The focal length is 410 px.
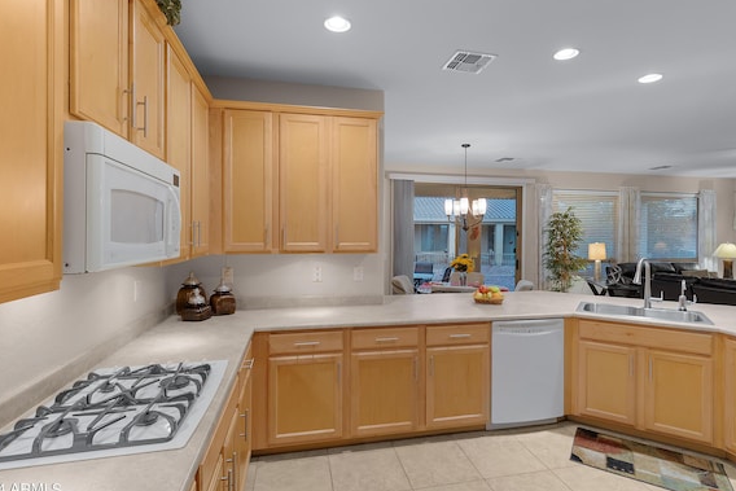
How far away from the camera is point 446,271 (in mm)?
7114

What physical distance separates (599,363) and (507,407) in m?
0.75

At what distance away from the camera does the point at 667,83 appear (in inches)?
120

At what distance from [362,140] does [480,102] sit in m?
1.34

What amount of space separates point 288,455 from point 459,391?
1223mm

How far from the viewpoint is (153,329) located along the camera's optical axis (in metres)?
2.48

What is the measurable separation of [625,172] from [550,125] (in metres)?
4.16

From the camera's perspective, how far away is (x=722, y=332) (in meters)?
2.49

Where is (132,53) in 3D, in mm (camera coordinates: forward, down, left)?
(1496, -695, 849)

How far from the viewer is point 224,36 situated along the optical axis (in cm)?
245

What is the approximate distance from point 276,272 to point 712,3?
3078 millimetres

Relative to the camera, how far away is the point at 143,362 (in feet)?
6.15

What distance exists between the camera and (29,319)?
4.62 feet

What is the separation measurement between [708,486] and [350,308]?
2440mm

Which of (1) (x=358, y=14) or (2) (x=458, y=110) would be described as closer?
(1) (x=358, y=14)

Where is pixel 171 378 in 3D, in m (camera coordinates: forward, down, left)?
(1.58, 0.50, 0.74)

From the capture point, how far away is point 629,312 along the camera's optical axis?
308 centimetres

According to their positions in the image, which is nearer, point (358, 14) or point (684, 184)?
point (358, 14)

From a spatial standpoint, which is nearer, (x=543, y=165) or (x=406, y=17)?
(x=406, y=17)

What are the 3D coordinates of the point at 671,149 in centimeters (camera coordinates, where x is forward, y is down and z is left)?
(528, -129, -409)

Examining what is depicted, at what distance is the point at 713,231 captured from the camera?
7.71m

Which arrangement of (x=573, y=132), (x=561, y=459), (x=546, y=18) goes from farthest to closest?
1. (x=573, y=132)
2. (x=561, y=459)
3. (x=546, y=18)

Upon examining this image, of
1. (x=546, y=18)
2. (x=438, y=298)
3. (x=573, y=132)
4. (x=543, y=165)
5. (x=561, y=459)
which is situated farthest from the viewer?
(x=543, y=165)
